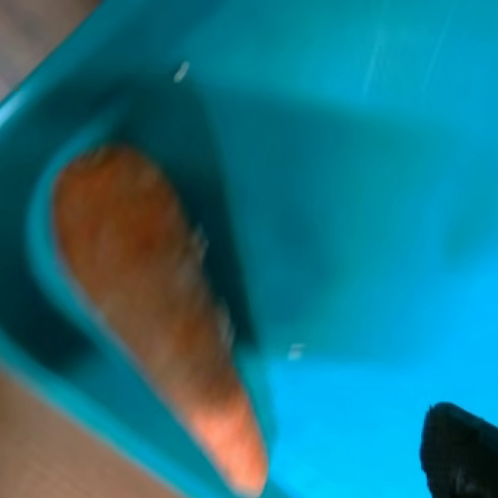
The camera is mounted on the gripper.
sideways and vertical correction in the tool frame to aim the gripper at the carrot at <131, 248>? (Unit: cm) 1.5 cm to the left; 3.0 cm up
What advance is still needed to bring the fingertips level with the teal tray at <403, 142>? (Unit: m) 0.037 m
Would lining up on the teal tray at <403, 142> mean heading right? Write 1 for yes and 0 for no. 1
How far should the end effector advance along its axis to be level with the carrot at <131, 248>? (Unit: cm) 2.0 cm
